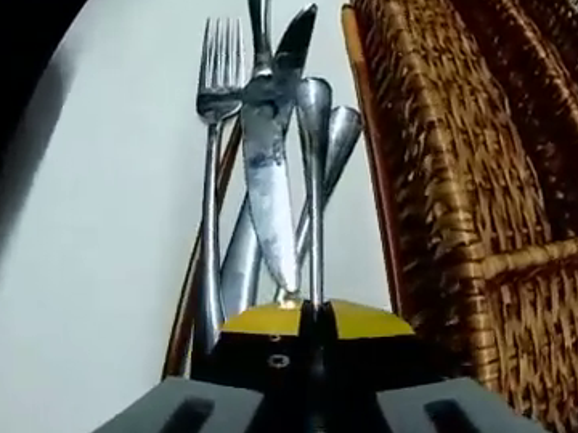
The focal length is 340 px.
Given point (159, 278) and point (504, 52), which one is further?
point (504, 52)

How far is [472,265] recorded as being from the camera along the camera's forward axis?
0.279ft

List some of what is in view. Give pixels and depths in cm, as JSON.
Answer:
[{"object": "wicker tray", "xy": [535, 143], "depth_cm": 14.3}, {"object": "fork", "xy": [214, 183], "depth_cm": 15.1}, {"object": "table", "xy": [118, 135], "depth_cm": 16.4}, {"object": "knife", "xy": [267, 175], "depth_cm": 15.4}, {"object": "spoon", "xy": [313, 183], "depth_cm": 14.9}]

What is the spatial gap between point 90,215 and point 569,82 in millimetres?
316

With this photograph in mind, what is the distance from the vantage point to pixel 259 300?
133 mm

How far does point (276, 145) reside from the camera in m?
0.160

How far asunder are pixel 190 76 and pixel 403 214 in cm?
14.0

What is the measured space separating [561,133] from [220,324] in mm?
177

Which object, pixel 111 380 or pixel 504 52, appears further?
pixel 504 52

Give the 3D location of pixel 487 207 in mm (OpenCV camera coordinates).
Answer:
(91, -1, 139)

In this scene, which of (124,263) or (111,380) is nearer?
(111,380)

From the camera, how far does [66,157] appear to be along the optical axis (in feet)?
0.522

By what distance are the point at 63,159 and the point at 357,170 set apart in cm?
15.8

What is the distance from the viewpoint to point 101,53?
7.55 inches

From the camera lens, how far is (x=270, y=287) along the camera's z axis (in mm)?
135

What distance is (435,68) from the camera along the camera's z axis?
0.175 m

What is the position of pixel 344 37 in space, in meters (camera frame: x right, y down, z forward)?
(0.034, -0.112, 0.191)

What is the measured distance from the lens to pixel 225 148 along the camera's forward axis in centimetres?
16.0
